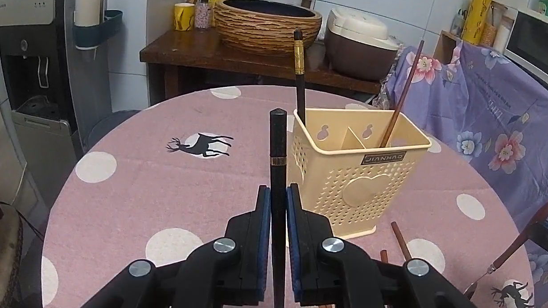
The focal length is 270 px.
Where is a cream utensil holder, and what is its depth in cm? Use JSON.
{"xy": [360, 175], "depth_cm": 25.1}
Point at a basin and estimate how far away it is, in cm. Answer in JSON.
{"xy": [269, 24], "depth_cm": 77.6}
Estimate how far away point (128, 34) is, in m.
0.798
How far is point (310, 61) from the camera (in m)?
0.894
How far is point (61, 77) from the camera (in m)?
0.583
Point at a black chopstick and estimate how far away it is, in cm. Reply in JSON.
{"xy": [278, 154], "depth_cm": 10.7}
